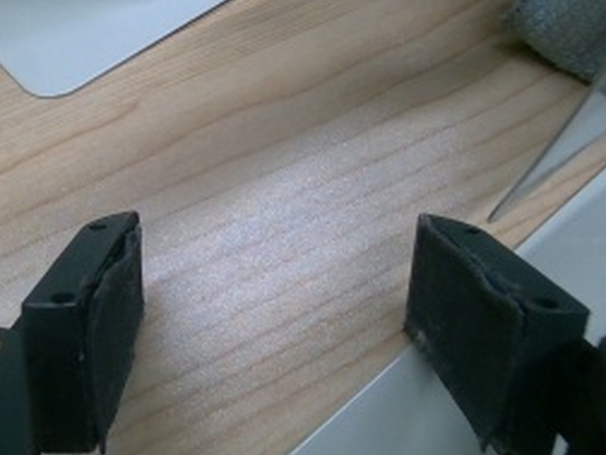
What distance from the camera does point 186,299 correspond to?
108mm

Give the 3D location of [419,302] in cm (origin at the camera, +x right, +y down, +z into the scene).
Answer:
(2.1, 1.3, 9.8)

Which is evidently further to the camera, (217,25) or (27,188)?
(217,25)

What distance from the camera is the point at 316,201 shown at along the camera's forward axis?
0.12 m

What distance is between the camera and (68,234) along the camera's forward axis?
0.365 feet

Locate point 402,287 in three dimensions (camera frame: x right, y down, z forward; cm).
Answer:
(2.1, 1.3, 11.7)

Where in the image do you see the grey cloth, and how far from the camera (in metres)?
(568, 8), 0.144 metres

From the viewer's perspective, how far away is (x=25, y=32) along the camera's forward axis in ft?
0.46

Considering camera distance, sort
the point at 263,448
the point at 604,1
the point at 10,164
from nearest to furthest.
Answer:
1. the point at 263,448
2. the point at 10,164
3. the point at 604,1

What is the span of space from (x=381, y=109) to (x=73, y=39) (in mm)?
88

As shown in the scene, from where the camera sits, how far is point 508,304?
0.07m

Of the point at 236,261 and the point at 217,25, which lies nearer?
the point at 236,261

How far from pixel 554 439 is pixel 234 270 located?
6.5cm

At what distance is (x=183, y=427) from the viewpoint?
0.10m

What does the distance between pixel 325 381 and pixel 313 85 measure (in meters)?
0.08

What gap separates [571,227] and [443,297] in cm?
5.9

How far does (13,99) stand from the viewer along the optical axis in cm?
12.8

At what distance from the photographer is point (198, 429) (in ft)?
0.31
